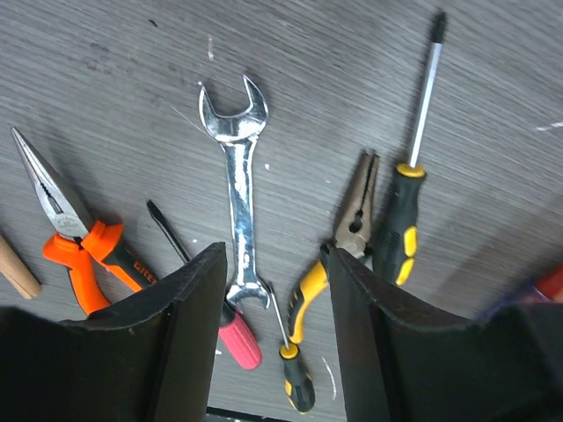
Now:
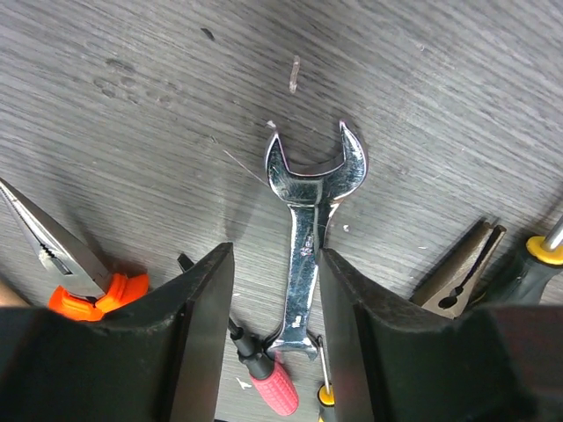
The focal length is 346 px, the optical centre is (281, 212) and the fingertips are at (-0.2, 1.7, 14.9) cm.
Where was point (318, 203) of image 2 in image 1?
[240, 140]
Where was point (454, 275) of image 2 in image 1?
[353, 200]
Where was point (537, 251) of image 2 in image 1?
[403, 170]
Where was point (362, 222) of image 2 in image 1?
[278, 161]
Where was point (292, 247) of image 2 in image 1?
[229, 185]
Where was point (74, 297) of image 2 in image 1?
[64, 238]
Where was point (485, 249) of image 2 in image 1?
[369, 174]
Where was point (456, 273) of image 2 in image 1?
[354, 198]
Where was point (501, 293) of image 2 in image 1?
[390, 210]
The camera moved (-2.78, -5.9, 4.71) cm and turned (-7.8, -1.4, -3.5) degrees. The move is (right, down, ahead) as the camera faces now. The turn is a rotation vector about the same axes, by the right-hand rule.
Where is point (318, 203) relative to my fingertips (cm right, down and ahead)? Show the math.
In image 1: (240, 140)
Lens distortion: small
With the camera's turn undone = (240, 140) rotated by (7.8, 1.4, 3.5) degrees = (253, 87)
Parallax in y = 87 - 203 = -116 px
Pixels from centre = 87 - 212 = -125 px
Depth = (focal length × move down - pixels from centre × move ahead) / parallax = (346 × (-5.9) - (-125) × 4.71) / (-116) = (-2041.4 - (-588.75)) / (-116) = -1452.65 / (-116) = 12.5 cm
Right of the camera = (x - centre x) × depth / focal length = (318 - 281) × 12.5 / 346 = 1.3 cm
Down from the camera = (y - centre y) × depth / focal length = (203 - 212) × 12.5 / 346 = -0.3 cm
From the fingertips = (right, down, depth) - fingertips = (1.3, -0.3, 12.5) - (-0.2, 1.7, 14.9) = (1.5, -2.0, -2.4) cm
Between the fingers? no
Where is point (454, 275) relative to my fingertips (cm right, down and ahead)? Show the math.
In image 1: (353, 200)
Lens distortion: small
With the camera's turn undone = (353, 200) rotated by (7.8, 1.4, 3.5) degrees = (365, 157)
Parallax in y = 157 - 275 = -118 px
Pixels from centre = 157 - 212 = -55 px
Depth = (focal length × move down - pixels from centre × move ahead) / parallax = (346 × (-5.9) - (-55) × 4.71) / (-118) = (-2041.4 - (-259.05)) / (-118) = -1782.35 / (-118) = 15.1 cm
Right of the camera = (x - centre x) × depth / focal length = (454 - 281) × 15.1 / 346 = 7.5 cm
Down from the camera = (y - centre y) × depth / focal length = (275 - 212) × 15.1 / 346 = 2.7 cm
From the fingertips = (right, down, depth) - fingertips = (7.5, 2.7, 15.1) - (-0.2, 1.7, 14.9) = (7.7, 1.0, 0.2) cm
Between the fingers? no
